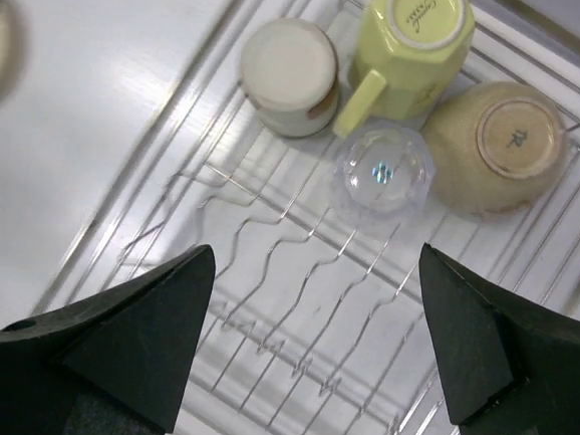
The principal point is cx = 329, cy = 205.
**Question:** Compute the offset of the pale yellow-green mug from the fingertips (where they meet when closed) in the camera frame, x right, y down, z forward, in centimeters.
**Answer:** 5.6, -12.2, 7.5

